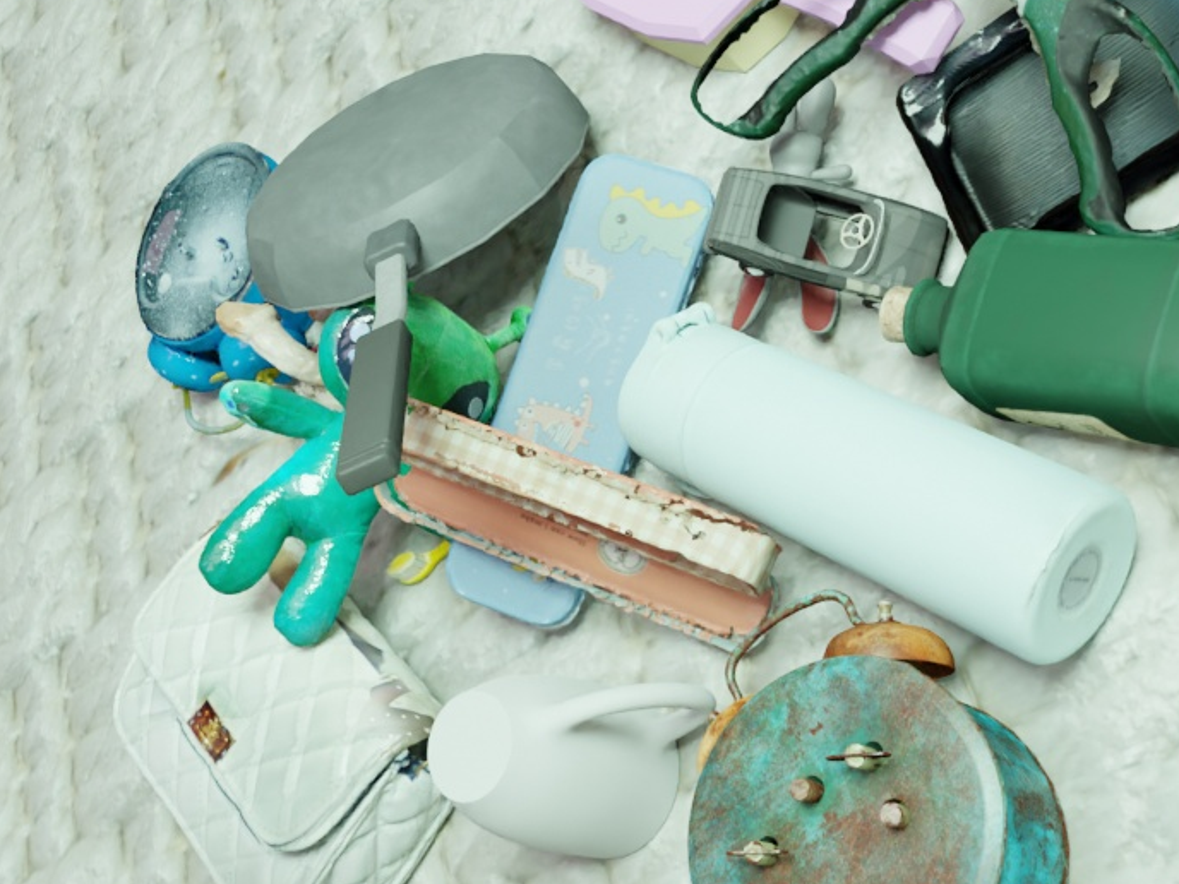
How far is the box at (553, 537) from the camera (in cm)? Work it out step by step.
Opposite edges: (403, 452), (772, 599)
True size ≈ 16.1 cm
Size in pixels = √((772 − 403)² + (599 − 452)²) = 397 px
Focal length ≈ 1570 px
Distance = focal length × true size / size in pixels = 1570 × 16.1 / 397 = 63.7 cm
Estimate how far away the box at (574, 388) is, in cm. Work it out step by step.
Opposite edges: (658, 163), (502, 613)
True size ≈ 20.7 cm
Size in pixels = √((658 − 502)² + (613 − 163)²) = 476 px
Distance = focal length × true size / size in pixels = 1570 × 20.7 / 476 = 68.3 cm
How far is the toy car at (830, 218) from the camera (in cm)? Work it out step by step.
Opposite edges: (713, 204), (941, 266)
True size ≈ 9.3 cm
Size in pixels = √((941 − 713)² + (266 − 204)²) = 236 px
Distance = focal length × true size / size in pixels = 1570 × 9.3 / 236 = 61.9 cm
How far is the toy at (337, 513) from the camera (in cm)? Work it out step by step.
Opposite edges: (526, 311), (284, 638)
True size ≈ 18.6 cm
Size in pixels = √((526 − 284)² + (638 − 311)²) = 407 px
Distance = focal length × true size / size in pixels = 1570 × 18.6 / 407 = 71.7 cm
